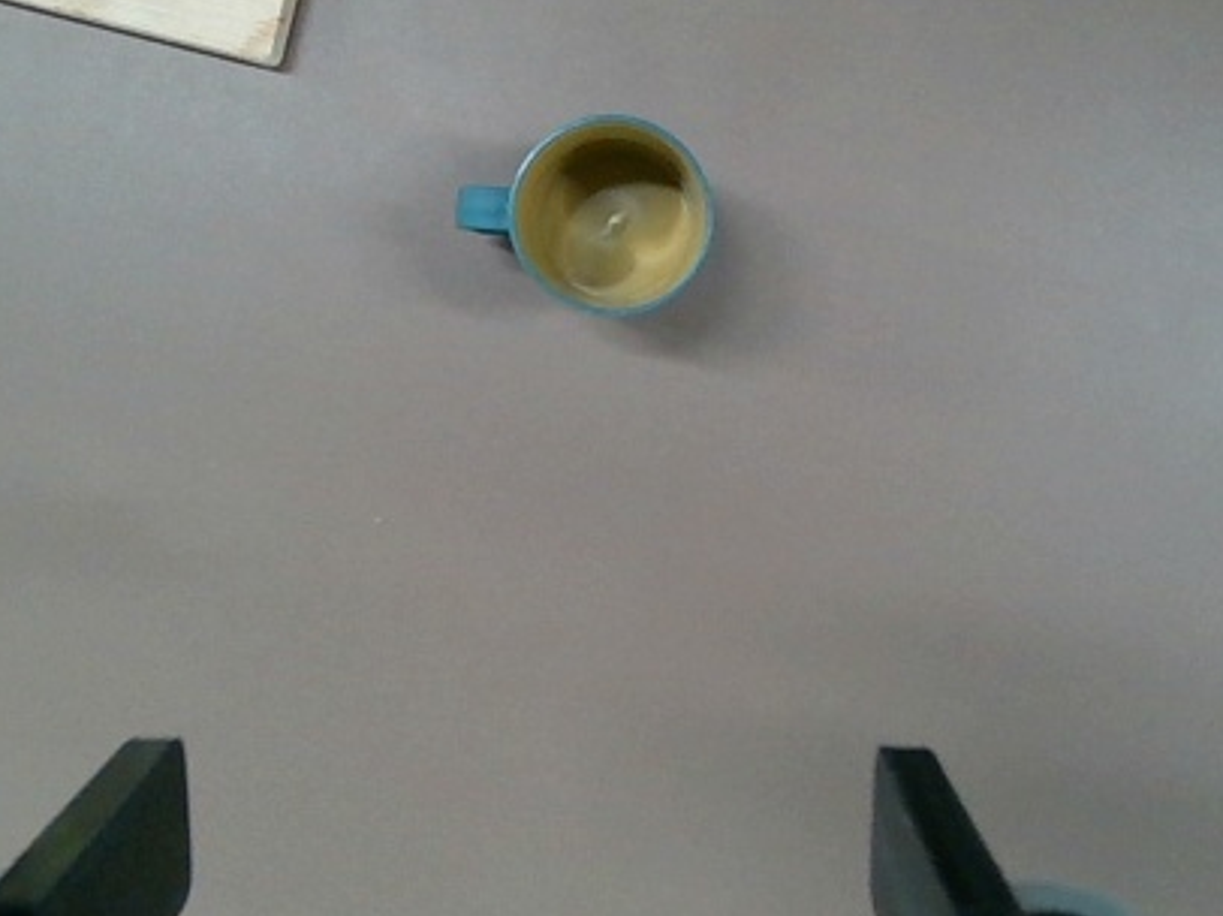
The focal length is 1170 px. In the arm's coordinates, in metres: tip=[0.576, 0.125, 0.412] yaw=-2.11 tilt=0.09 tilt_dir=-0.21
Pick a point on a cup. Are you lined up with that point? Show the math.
Cup: pixel (600, 215)
Spot straight below the gripper: (613, 441)
Offset right in the image ~ -0.005 m
Offset up in the image ~ 0.111 m
Image right, in the arm's axes = (cos(yaw), sin(yaw)) = (cos(-2.11), sin(-2.11)) = (-0.513, -0.858)
Image up, in the arm's axes = (-sin(yaw), cos(yaw)) = (0.858, -0.513)
Move = offset right * image right + offset up * image up = -0.005 * (-0.513, -0.858) + 0.111 * (0.858, -0.513) = (0.098, -0.053) m
Goal = tip + move = (0.576, 0.125) + (0.098, -0.053) = (0.674, 0.072) m
Distance to move = sqrt(0.098**2 + (-0.053)**2) = 0.111 m
Lined up (within 0.02 m)? 0.111 >= 0.02, so no
